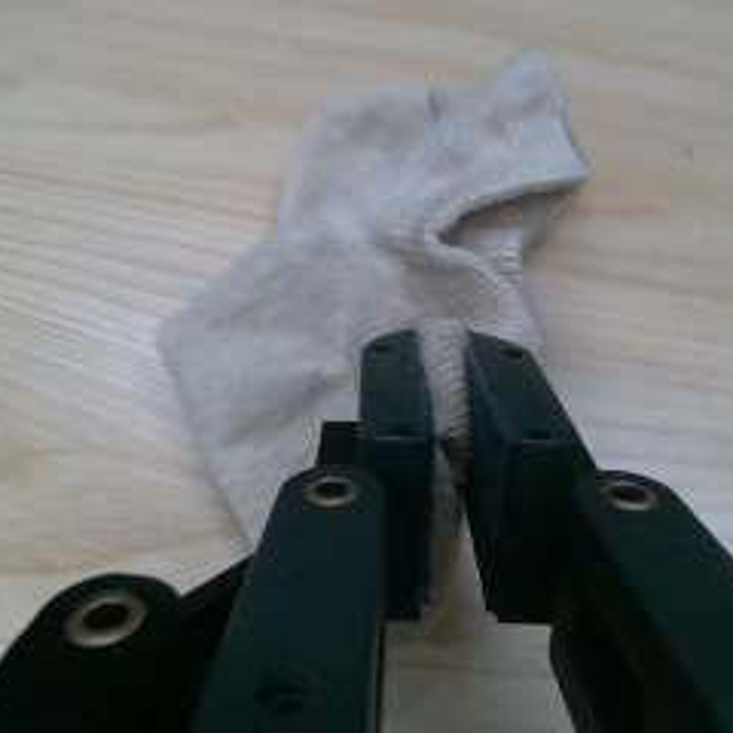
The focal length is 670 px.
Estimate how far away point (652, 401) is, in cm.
13.6
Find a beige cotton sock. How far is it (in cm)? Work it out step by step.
Pixel: (435, 175)
Endpoints: (171, 375), (561, 207)
Size in the image = sqrt((561 - 171)^2 + (375 - 207)^2) = 425 px
Real size: about 9.6 cm
Depth = focal length * real size / size in the image = 670 * 9.6 / 425 = 15.1 cm
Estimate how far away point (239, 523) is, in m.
0.12
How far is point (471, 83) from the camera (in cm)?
18.6
